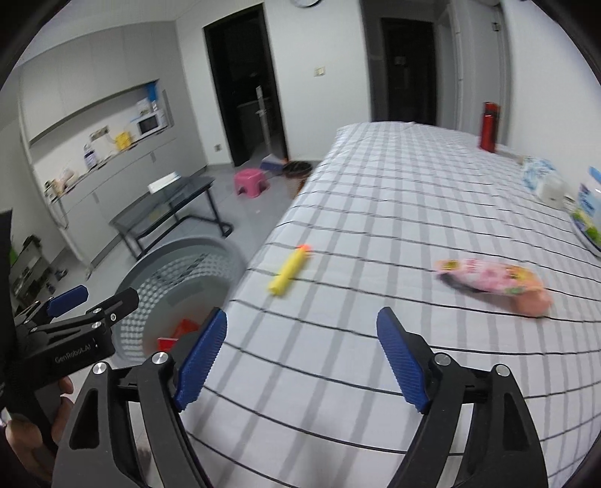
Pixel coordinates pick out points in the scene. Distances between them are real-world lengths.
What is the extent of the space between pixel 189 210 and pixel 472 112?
276.5cm

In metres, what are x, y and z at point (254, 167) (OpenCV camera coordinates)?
(-0.580, -1.074, 2.611)

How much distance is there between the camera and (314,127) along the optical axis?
6.911ft

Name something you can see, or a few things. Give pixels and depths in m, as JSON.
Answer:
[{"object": "checked bed", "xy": [394, 210], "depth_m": 0.320}, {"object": "yellow foam dart", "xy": [288, 269], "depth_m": 0.244}]

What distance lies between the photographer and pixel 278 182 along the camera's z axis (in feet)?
7.213

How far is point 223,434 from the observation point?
0.133 meters

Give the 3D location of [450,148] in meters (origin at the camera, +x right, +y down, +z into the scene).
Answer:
(0.451, -0.329, 0.541)

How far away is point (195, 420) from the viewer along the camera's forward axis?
0.140 metres

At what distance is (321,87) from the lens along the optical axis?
5.796ft

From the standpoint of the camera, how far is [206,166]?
285.4cm

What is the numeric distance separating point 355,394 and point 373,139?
0.678 meters

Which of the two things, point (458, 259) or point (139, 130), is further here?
point (139, 130)

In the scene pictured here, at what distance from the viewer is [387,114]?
2.729 metres

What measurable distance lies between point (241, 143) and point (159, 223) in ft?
6.789

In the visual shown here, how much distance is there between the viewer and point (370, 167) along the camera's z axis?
44.8 centimetres

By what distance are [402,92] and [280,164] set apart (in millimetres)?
2257

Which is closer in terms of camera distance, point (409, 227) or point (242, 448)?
point (242, 448)

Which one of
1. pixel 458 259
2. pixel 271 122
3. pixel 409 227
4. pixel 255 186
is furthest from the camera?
pixel 271 122
